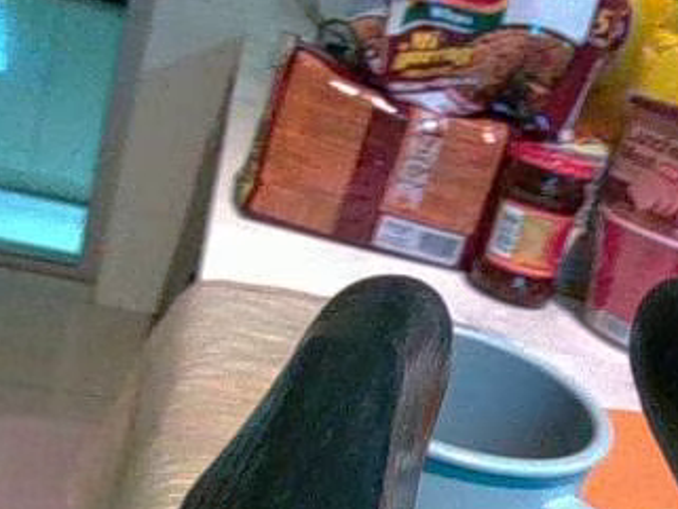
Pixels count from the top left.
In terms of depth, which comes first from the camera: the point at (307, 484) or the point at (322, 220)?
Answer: The point at (307, 484).
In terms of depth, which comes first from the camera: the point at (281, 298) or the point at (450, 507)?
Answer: The point at (450, 507).
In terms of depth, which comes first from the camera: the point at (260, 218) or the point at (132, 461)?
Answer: The point at (132, 461).
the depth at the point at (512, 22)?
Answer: 542 mm.
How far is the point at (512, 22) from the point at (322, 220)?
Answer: 179 mm.
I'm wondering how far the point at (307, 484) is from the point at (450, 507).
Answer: 143 mm.
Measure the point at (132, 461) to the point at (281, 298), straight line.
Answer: 157 mm.
